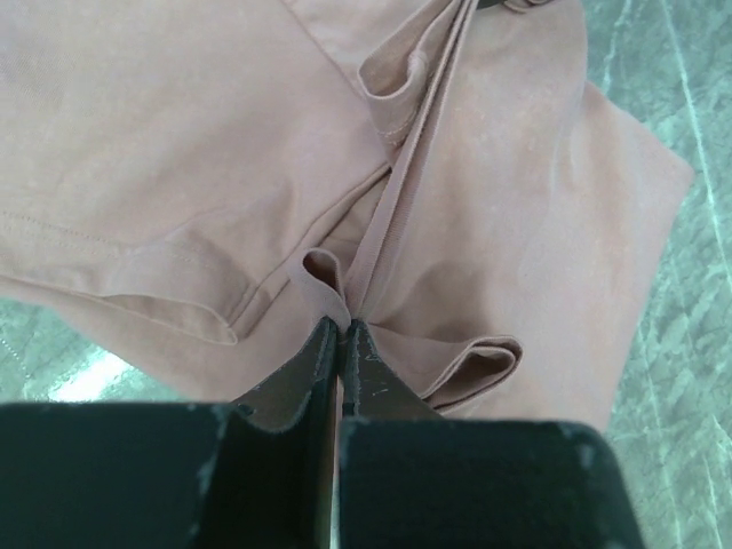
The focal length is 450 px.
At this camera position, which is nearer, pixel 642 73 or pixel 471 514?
pixel 471 514

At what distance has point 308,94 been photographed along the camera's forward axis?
0.223 m

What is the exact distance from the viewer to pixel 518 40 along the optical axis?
201 mm

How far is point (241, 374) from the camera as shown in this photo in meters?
0.212

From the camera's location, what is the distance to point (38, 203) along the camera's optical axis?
197 mm

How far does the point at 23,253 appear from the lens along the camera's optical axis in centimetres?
19.3

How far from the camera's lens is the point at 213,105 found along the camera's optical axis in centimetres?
21.6

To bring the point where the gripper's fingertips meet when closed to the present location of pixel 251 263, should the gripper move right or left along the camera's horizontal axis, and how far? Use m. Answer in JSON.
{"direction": "left", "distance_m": 0.047}

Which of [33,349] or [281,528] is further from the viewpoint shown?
[33,349]

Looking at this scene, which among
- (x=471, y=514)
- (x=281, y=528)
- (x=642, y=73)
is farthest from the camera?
(x=642, y=73)

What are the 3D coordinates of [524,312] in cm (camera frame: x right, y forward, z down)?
(8.1, 22.6, 1.8)

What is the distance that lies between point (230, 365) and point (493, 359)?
12.1cm

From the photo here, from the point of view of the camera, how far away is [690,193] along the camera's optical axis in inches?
10.98

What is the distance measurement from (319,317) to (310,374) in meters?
0.050

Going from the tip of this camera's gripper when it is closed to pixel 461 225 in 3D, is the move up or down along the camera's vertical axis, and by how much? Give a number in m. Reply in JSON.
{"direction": "up", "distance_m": 0.042}

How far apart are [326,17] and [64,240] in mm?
164

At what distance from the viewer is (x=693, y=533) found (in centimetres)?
26.5

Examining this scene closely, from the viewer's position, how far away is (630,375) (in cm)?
26.1

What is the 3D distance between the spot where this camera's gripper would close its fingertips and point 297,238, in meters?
0.072

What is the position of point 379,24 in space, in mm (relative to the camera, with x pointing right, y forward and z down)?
(7, 222, -127)

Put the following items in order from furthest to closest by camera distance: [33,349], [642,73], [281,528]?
[642,73] → [33,349] → [281,528]

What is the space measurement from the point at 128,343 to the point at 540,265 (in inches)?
7.99

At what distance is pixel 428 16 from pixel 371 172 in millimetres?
74

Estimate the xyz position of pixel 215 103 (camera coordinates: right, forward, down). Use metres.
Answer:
(-0.072, 0.216, -0.085)

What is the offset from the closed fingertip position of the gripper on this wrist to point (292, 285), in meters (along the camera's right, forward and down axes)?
(-0.029, 0.067, -0.014)

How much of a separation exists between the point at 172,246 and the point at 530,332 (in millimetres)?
177

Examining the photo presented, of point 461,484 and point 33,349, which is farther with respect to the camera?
point 33,349
